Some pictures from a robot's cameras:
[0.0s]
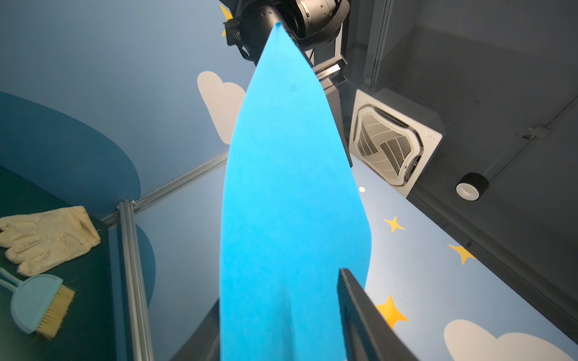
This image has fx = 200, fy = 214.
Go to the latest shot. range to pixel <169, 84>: 26 inches
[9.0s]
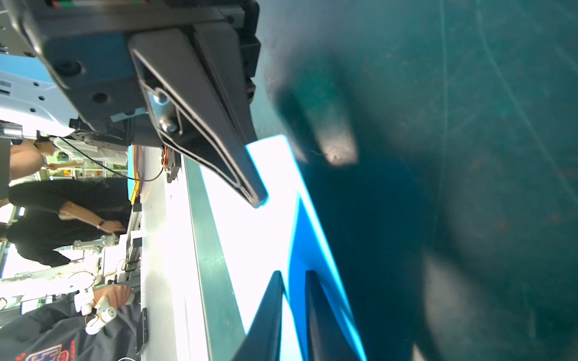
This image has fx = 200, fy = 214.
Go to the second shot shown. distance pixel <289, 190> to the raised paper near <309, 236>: 1 inch
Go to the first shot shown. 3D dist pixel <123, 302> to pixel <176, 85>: 26 inches
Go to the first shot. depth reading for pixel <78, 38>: 19 inches
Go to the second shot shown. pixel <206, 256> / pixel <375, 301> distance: 9 inches
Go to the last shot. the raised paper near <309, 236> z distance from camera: 4 inches
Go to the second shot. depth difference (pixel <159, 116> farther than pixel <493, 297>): 2 inches
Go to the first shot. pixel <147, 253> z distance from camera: 28 inches
